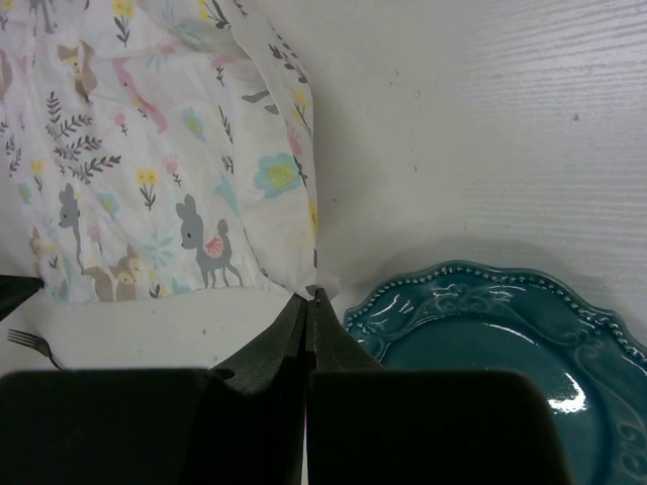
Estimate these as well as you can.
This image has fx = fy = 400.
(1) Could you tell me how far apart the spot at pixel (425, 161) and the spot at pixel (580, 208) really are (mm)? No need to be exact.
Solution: 88 mm
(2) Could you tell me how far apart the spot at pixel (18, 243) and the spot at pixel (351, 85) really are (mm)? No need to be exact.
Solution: 497 mm
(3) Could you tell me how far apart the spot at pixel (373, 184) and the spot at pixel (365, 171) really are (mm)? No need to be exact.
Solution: 10 mm
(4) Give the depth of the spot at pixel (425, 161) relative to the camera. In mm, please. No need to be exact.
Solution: 244 mm
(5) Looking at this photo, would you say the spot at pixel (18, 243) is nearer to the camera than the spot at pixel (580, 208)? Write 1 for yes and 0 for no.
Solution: 0
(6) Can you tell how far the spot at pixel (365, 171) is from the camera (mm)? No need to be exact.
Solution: 264 mm
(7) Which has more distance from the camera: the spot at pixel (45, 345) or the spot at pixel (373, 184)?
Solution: The spot at pixel (45, 345)
